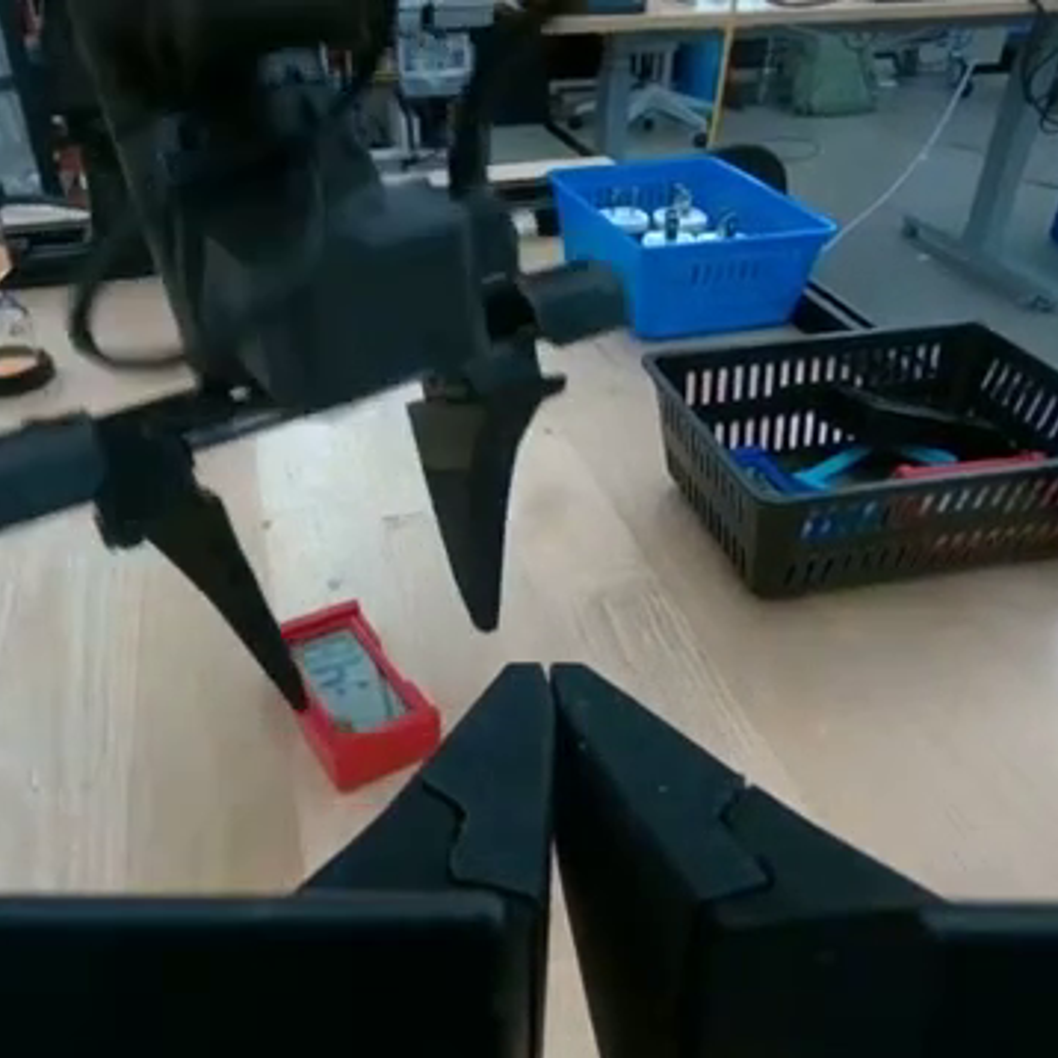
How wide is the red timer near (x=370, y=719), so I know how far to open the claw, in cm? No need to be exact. 3
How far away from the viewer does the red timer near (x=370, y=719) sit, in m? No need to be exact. 0.29
